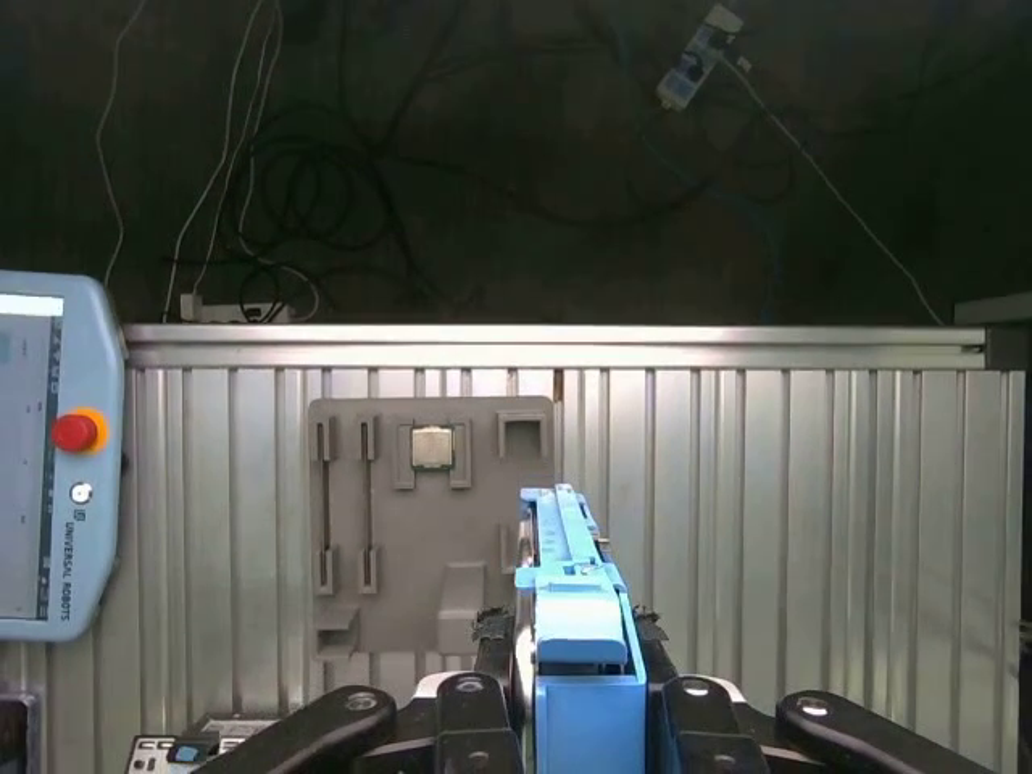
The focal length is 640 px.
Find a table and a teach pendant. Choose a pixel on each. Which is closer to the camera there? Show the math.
Table: at (807, 532), depth: about 56.1 cm
Teach pendant: at (50, 468), depth: about 50.6 cm
Depths: 50.6 < 56.1
Closer: teach pendant
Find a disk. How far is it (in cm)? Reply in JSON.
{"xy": [565, 565], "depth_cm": 15.8}
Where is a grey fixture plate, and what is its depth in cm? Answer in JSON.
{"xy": [428, 516], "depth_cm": 54.0}
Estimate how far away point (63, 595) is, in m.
0.506
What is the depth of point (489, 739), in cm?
9.8
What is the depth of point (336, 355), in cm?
54.5
